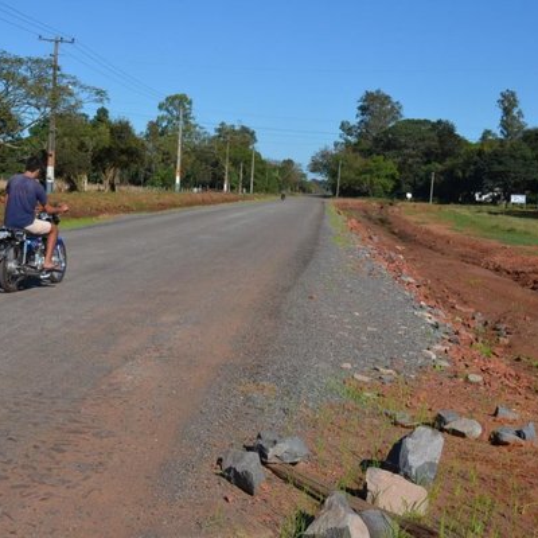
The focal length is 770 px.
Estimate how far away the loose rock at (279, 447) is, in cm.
484.6
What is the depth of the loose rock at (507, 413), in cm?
651.2
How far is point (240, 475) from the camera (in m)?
4.508
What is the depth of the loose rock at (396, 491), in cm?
430.9
